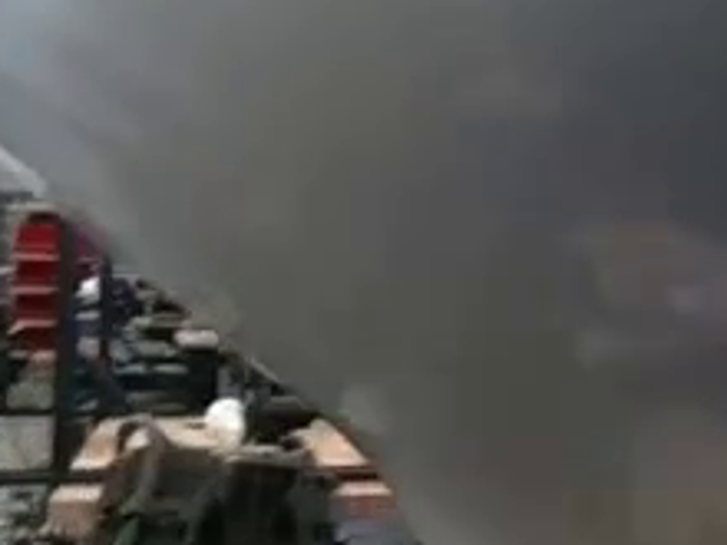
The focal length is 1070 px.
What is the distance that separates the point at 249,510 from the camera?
421mm

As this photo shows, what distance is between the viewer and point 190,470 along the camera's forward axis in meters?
0.417

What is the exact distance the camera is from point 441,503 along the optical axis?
67mm

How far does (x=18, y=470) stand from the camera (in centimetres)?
194.3

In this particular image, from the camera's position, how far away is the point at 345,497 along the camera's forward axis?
470mm

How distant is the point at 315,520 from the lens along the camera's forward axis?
0.452m
